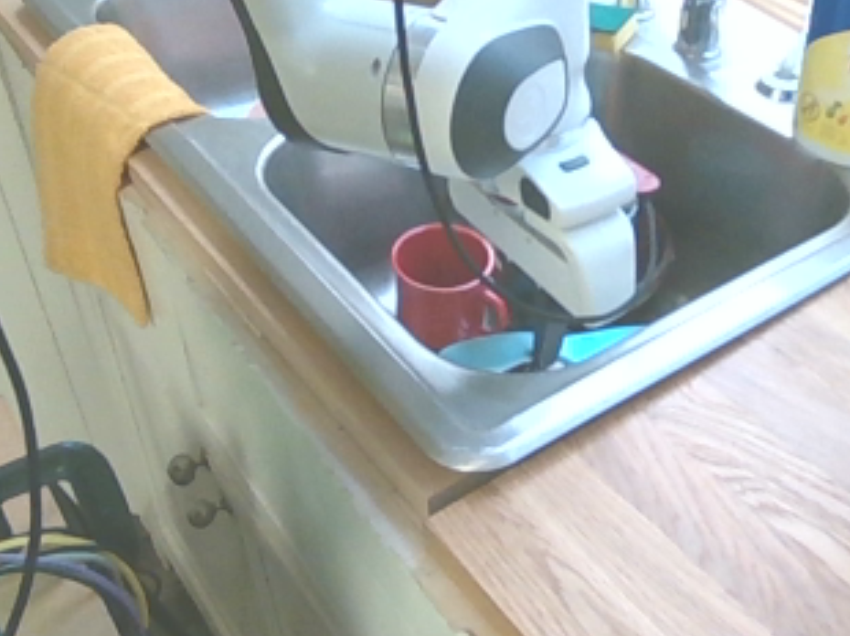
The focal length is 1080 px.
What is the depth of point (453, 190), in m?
0.847
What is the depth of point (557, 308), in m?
0.804
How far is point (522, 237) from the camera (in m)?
0.767
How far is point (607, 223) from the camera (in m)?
0.704
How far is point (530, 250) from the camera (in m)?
0.763
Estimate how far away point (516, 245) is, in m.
0.780
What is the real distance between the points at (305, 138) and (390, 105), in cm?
8.2
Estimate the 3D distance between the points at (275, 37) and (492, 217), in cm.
23.9
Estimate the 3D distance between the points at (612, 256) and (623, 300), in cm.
3.7
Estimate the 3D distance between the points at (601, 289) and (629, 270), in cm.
2.3
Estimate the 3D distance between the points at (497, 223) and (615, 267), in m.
0.122
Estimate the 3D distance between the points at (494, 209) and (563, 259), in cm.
8.8
